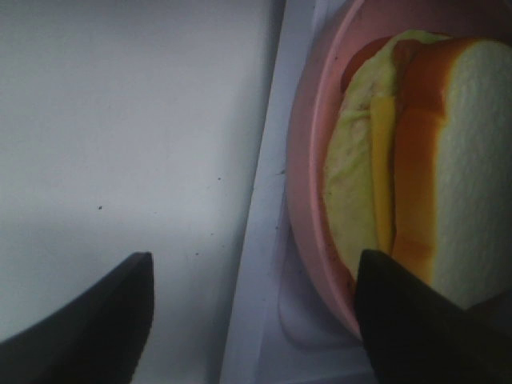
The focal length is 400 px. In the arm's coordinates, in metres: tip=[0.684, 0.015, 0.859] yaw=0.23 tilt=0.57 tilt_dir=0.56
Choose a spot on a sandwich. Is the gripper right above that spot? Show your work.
Sandwich: at (472, 159)
Going straight down, the gripper lands at: (147, 203)
Error right in the image ≈ 0.108 m
Error up in the image ≈ 0.029 m
Image right, in the arm's axes = (cos(yaw), sin(yaw)) = (cos(0.23), sin(0.23)) = (0.974, 0.228)
Image up, in the arm's axes = (-sin(yaw), cos(yaw)) = (-0.228, 0.974)
Move = error right · image right + error up · image up = 0.108 · (0.974, 0.228) + 0.029 · (-0.228, 0.974) = (0.099, 0.053) m
Target = tip + move = (0.684, 0.015) + (0.099, 0.053) = (0.783, 0.068) m
Distance to move = √(0.099² + 0.053²) = 0.112 m
Lined up (within 0.02 m)? 0.112 ≥ 0.02, so no
